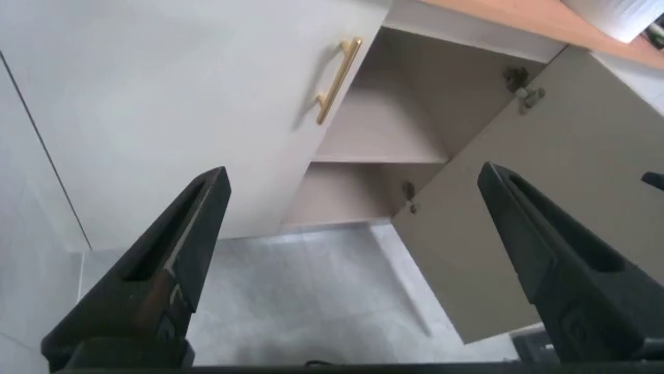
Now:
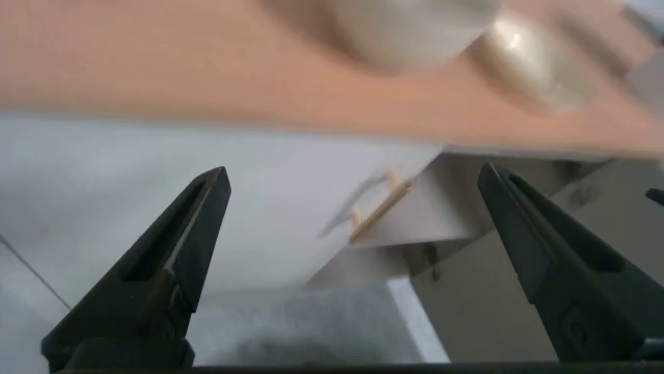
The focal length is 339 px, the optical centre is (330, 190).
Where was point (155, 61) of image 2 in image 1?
out of view
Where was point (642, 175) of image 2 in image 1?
[575, 67]
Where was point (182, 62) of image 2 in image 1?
out of view
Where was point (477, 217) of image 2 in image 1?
[446, 145]
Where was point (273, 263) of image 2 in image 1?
[253, 162]
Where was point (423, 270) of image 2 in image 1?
[402, 208]
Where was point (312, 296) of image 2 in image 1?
[300, 241]
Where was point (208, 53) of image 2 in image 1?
out of view
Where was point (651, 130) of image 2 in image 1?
[577, 22]
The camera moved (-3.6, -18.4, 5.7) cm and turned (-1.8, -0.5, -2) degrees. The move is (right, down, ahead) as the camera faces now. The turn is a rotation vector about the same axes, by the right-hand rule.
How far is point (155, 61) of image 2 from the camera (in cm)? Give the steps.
Same point in image 1: out of view, so can't triangulate
Depth by eye ≈ 15.9 cm
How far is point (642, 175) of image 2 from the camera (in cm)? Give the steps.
Same point in image 1: (575, 67)
Lens distortion: small
Corrected for the turn = (575, 67) rotated by (1.8, 0.5, 2) degrees = (587, 63)
Parallax in y = 63 - 175 = -112 px
Pixels from centre = 63 - 190 = -127 px
Depth = (focal length × move down - pixels from centre × move ahead) / parallax = (339 × (-18.4) - (-127) × 5.7) / (-112) = (-6237.6 - (-723.9)) / (-112) = -5513.7 / (-112) = 49.2 cm
